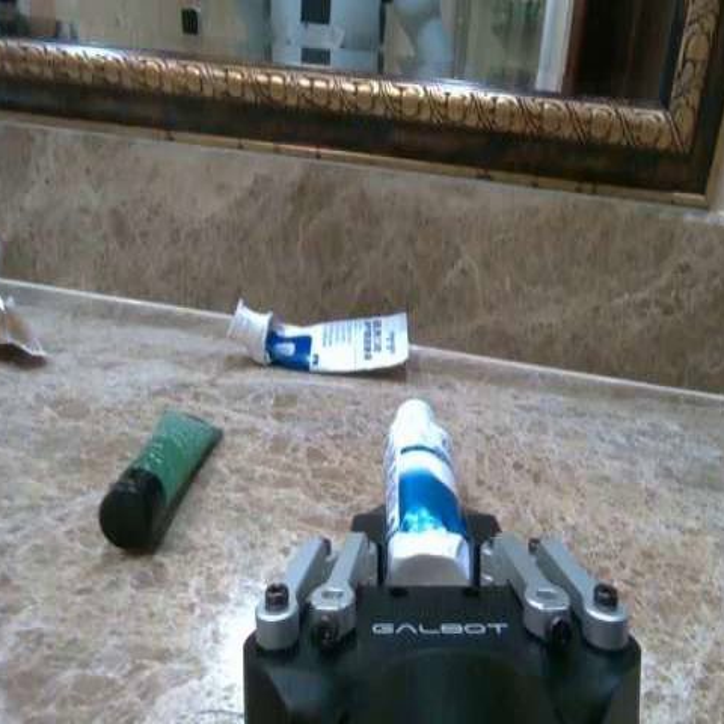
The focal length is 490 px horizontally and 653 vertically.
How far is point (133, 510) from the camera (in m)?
0.231
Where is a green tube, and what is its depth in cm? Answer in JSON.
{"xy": [138, 509], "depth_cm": 23.1}
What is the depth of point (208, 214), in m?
0.469
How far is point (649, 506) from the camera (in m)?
0.304
